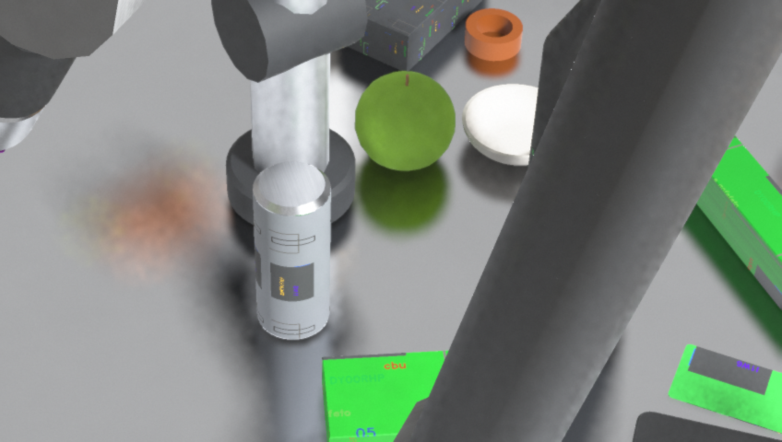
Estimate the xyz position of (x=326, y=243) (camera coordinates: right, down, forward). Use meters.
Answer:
(-0.044, 0.016, 1.149)

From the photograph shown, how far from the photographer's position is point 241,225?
1.283 meters

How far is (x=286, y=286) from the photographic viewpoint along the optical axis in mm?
1157

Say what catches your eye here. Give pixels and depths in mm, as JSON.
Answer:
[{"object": "box", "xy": [374, 392], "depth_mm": 1134}]

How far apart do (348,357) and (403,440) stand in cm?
23.4

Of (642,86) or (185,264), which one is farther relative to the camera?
(185,264)

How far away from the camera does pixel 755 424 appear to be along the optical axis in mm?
1160

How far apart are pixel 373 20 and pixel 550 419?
67.1 centimetres

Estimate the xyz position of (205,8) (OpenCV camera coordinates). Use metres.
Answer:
(-0.165, -0.189, 1.474)

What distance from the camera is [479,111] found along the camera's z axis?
1.368 meters

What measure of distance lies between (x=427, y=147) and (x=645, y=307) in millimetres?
209

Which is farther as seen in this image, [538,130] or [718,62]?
[538,130]

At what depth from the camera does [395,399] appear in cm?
113.1

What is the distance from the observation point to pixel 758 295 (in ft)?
4.097

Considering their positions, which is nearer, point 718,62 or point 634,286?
point 718,62

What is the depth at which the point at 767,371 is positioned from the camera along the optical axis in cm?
119.4

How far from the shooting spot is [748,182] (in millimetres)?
1278

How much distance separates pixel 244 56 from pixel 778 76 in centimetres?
50.8
